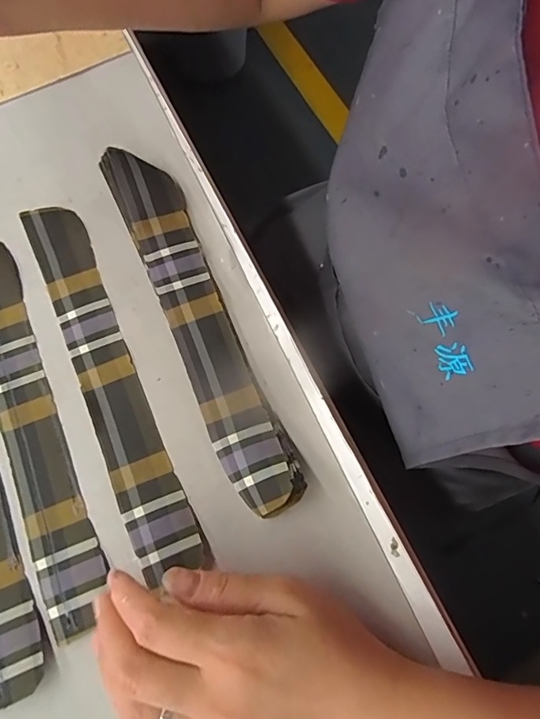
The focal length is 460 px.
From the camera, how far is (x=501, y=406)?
0.682 feet

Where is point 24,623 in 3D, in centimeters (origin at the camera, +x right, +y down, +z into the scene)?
(-13.1, 14.1, 24.6)

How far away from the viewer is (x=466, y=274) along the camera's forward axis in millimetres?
211

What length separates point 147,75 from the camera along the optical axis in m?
0.360

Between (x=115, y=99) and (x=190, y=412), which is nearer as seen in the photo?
(x=190, y=412)

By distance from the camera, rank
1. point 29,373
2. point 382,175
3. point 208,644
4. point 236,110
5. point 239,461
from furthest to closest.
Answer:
point 236,110
point 29,373
point 239,461
point 382,175
point 208,644

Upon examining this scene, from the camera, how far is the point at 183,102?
595 mm

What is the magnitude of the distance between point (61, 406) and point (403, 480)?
1.787 feet

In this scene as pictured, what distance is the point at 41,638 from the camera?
9.55 inches

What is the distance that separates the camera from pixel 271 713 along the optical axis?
0.184 meters

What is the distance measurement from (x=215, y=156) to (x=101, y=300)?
0.418 metres

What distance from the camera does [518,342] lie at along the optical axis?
0.650 feet

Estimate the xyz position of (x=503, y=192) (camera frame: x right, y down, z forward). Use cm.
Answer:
(8.8, -6.3, 17.4)

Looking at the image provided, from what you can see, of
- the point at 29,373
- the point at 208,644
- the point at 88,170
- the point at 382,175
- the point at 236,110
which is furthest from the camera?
the point at 236,110

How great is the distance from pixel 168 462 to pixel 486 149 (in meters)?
0.223

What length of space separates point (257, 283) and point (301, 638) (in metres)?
0.203

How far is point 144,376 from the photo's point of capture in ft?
0.959

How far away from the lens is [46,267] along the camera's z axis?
31.5 centimetres

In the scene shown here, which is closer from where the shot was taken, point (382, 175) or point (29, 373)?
point (382, 175)

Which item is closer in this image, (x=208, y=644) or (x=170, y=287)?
(x=208, y=644)

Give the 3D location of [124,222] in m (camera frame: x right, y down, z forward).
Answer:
(-0.100, -0.095, 0.317)

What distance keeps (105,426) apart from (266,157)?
0.519 meters

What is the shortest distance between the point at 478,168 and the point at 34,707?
325 millimetres
